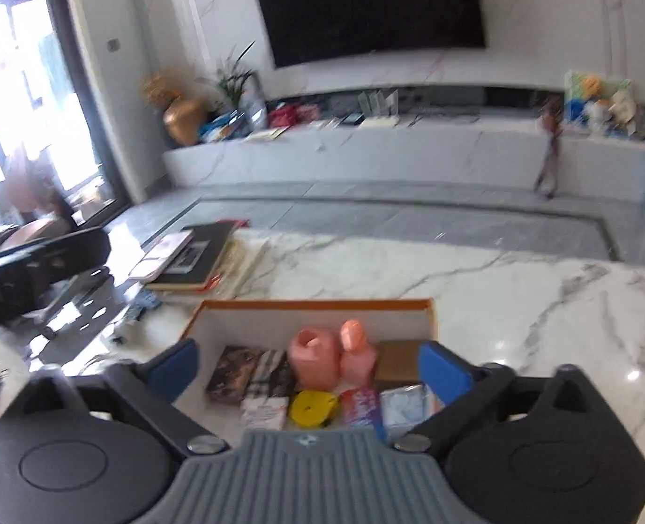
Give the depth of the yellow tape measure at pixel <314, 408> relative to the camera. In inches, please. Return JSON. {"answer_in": 15}
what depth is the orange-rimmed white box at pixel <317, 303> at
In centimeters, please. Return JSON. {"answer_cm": 43}
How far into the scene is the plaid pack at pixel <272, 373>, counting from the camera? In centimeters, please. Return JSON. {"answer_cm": 45}
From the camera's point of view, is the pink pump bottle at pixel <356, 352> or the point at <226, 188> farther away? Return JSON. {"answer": "point at <226, 188>"}
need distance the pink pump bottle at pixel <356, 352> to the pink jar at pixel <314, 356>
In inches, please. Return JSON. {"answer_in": 2}
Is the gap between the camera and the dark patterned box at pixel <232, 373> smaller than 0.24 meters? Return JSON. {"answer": false}
